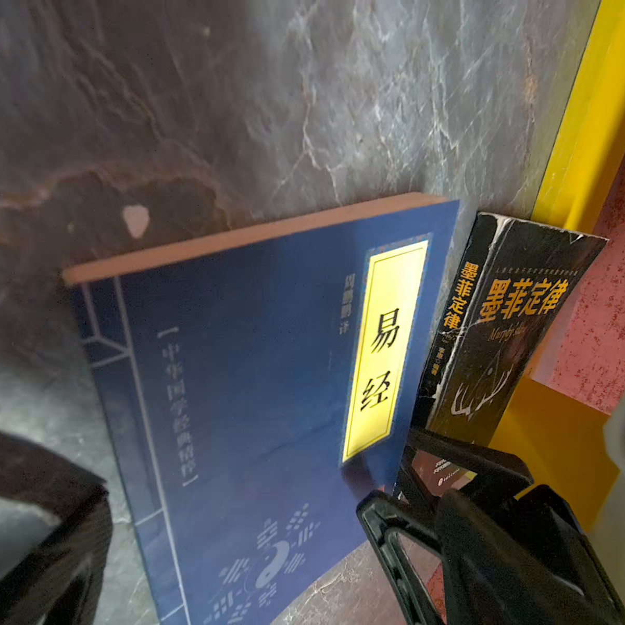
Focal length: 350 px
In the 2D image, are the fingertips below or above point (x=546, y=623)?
above
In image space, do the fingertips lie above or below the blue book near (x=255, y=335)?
below
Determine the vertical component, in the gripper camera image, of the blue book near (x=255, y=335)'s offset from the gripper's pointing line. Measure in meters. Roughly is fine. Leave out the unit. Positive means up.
+0.04
